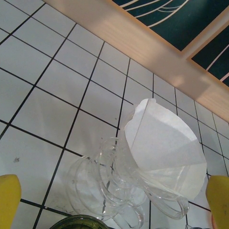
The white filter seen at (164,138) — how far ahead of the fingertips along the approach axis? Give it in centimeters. 12.4 centimeters.
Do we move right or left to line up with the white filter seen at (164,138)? Right.
